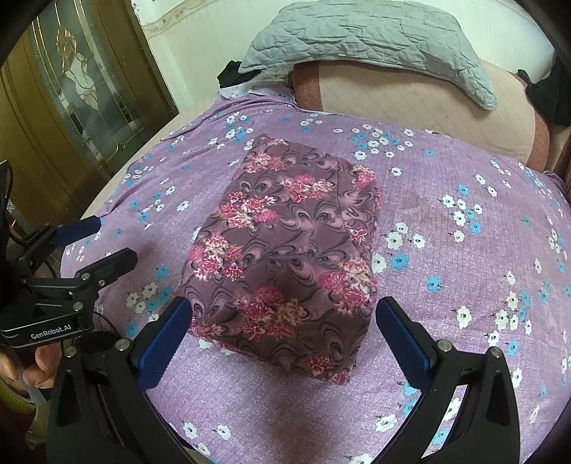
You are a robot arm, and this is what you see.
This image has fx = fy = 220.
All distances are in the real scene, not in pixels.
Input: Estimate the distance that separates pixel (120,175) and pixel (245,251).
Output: About 657 millimetres.
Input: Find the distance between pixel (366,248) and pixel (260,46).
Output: About 550 millimetres.
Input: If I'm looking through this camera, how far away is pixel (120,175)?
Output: About 583 millimetres.
